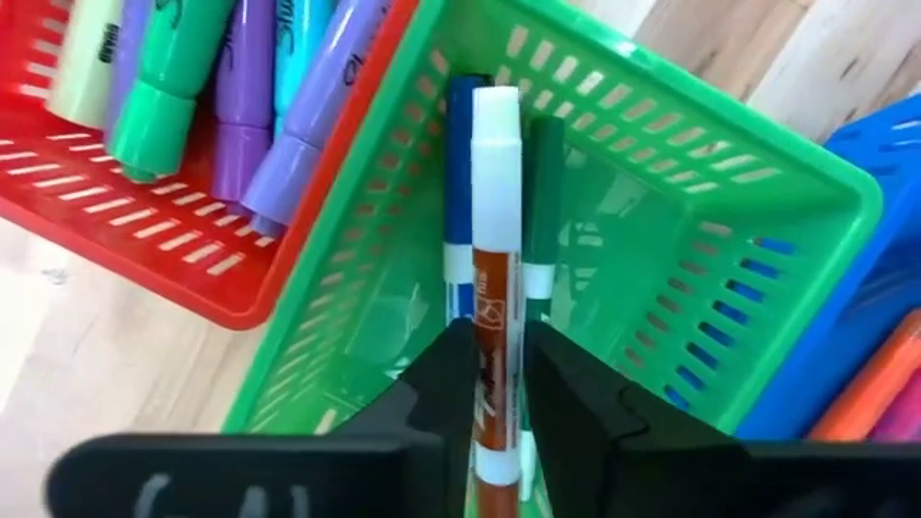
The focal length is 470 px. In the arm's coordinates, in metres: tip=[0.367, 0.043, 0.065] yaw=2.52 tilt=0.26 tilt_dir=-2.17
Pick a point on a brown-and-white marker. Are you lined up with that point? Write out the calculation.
Brown-and-white marker: pixel (495, 274)
Going straight down, the gripper lands at: (507, 345)
Gap right in the picture ≈ -0.003 m
Gap up in the picture ≈ 0.018 m
Picture right, in the arm's axes = (cos(yaw), sin(yaw)) = (cos(2.52), sin(2.52)) = (-0.813, 0.582)
Picture up, in the arm's axes = (-sin(yaw), cos(yaw)) = (-0.582, -0.813)
Move = gap right · picture right + gap up · picture up = -0.003 · (-0.813, 0.582) + 0.018 · (-0.582, -0.813) = (-0.008, -0.016) m
Target = tip + move = (0.367, 0.043) + (-0.008, -0.016) = (0.359, 0.027) m
Length of the move = √((-0.008)² + (-0.016)²) = 0.018 m
Lined up (within 0.02 m)? 0.018 < 0.02, so yes
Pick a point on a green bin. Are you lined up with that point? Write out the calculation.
Green bin: pixel (749, 187)
Going straight down, the gripper lands at: (507, 345)
Gap right in the picture ≈ 0.066 m
Gap up in the picture ≈ 0.038 m
Picture right, in the arm's axes = (cos(yaw), sin(yaw)) = (cos(2.52), sin(2.52)) = (-0.813, 0.582)
Picture up, in the arm's axes = (-sin(yaw), cos(yaw)) = (-0.582, -0.813)
Move = gap right · picture right + gap up · picture up = 0.066 · (-0.813, 0.582) + 0.038 · (-0.582, -0.813) = (-0.076, 0.008) m
Target = tip + move = (0.367, 0.043) + (-0.076, 0.008) = (0.291, 0.051) m
Length of the move = √((-0.076)² + 0.008²) = 0.076 m
Lined up (within 0.02 m)? 0.076 ≥ 0.02, so no
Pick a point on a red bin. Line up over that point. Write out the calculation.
Red bin: pixel (87, 187)
Going straight down, the gripper lands at: (507, 345)
Gap right in the picture ≈ -0.113 m
Gap up in the picture ≈ 0.039 m
Picture right, in the arm's axes = (cos(yaw), sin(yaw)) = (cos(2.52), sin(2.52)) = (-0.813, 0.582)
Picture up, in the arm's axes = (-sin(yaw), cos(yaw)) = (-0.582, -0.813)
Move = gap right · picture right + gap up · picture up = -0.113 · (-0.813, 0.582) + 0.039 · (-0.582, -0.813) = (0.069, -0.097) m
Target = tip + move = (0.367, 0.043) + (0.069, -0.097) = (0.436, -0.054) m
Length of the move = √(0.069² + (-0.097)²) = 0.119 m
Lined up before the move (within 0.02 m)? 0.119 ≥ 0.02, so no
